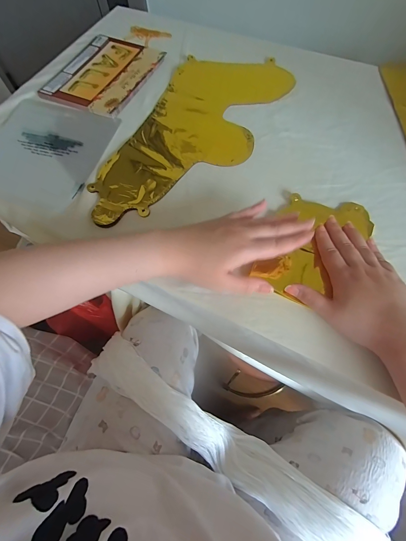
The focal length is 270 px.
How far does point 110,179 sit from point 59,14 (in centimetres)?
182.7

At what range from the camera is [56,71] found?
1.777 ft

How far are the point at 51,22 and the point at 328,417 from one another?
87.96 inches

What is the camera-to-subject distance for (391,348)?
0.267 m

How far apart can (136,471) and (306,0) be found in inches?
44.72

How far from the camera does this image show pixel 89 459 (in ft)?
1.089

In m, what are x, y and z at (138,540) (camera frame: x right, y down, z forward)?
(-0.062, 0.257, 0.262)

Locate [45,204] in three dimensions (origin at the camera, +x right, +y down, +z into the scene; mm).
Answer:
(-224, -94, 391)

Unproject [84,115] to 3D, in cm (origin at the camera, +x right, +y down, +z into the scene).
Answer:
(-21.0, -27.5, 48.5)

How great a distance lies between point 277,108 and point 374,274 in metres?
0.341

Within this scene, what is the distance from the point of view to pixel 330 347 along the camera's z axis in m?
0.313

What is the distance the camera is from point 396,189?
39.7cm

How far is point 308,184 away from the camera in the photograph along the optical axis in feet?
1.340

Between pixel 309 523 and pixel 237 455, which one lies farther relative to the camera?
pixel 237 455

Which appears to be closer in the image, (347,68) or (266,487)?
(266,487)

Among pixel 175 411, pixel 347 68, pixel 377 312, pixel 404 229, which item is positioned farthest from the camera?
pixel 347 68

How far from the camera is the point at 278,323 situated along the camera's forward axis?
32.9 cm

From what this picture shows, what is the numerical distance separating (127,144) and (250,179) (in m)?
0.209

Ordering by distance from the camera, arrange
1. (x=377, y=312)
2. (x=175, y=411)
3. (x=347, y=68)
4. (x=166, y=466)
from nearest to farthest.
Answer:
(x=377, y=312) → (x=166, y=466) → (x=175, y=411) → (x=347, y=68)

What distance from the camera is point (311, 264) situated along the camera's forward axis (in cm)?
35.8

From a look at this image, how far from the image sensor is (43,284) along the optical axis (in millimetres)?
305

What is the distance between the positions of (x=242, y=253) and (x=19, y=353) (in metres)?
0.258

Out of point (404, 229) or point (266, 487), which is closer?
point (404, 229)
